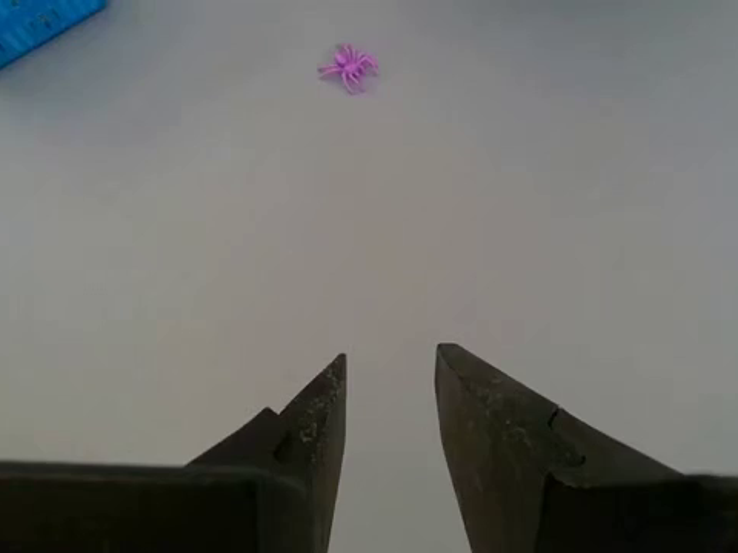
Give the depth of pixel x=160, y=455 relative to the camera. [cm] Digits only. 22.4
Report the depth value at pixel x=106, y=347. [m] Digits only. 0.236
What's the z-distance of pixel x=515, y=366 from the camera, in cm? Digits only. 24.1
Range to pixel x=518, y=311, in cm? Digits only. 24.8
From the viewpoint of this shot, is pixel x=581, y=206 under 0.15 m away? no
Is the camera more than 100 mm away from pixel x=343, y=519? yes
